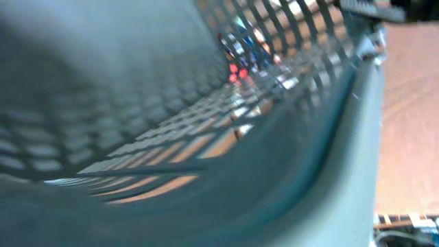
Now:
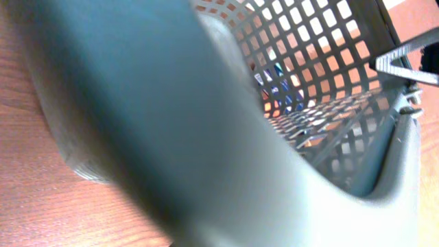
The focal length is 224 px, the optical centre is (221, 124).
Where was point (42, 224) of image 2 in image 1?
out of view
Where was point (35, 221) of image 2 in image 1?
out of view
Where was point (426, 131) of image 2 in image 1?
[401, 90]
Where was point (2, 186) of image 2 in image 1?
out of view
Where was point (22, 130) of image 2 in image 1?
out of view
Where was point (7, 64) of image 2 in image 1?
out of view
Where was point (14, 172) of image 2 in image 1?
out of view
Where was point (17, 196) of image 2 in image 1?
out of view
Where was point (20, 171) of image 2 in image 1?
out of view
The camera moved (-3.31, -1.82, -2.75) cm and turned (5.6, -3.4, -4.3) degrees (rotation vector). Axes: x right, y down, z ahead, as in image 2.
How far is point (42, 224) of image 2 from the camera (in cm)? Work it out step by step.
Same point in image 1: out of view, so can't triangulate
Estimated depth ≈ 21.4 cm
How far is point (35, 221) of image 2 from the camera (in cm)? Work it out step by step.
Same point in image 1: out of view, so can't triangulate
Estimated depth ≈ 21.1 cm
